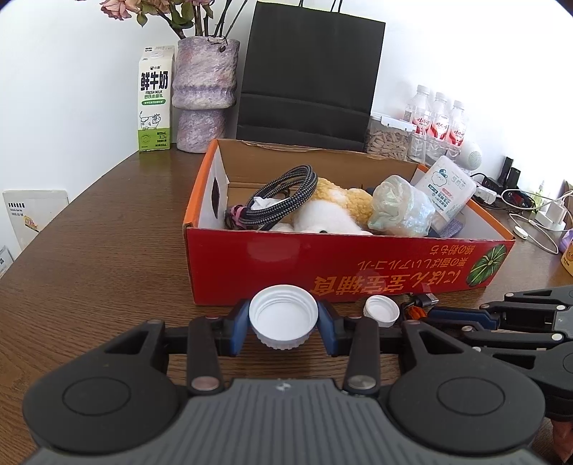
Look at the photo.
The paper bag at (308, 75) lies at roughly 43.3cm from the camera.
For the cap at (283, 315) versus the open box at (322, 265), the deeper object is the open box.
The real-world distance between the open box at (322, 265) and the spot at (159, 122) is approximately 48.8cm.
